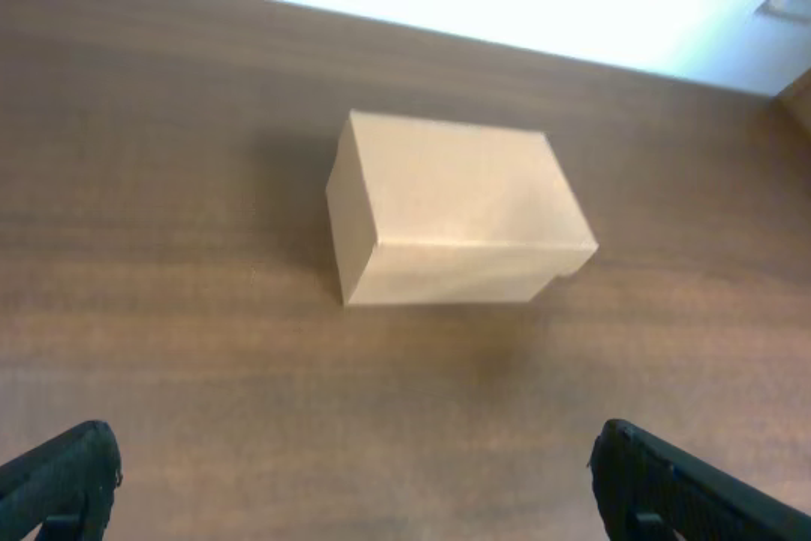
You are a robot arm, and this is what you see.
how much distance between gripper fingers and the box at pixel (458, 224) 29.5cm
